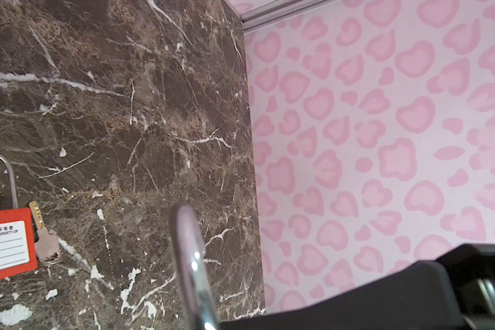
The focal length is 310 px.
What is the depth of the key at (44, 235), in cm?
25.2
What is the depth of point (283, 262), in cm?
80.7
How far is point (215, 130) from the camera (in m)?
0.581
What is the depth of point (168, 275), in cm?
42.1
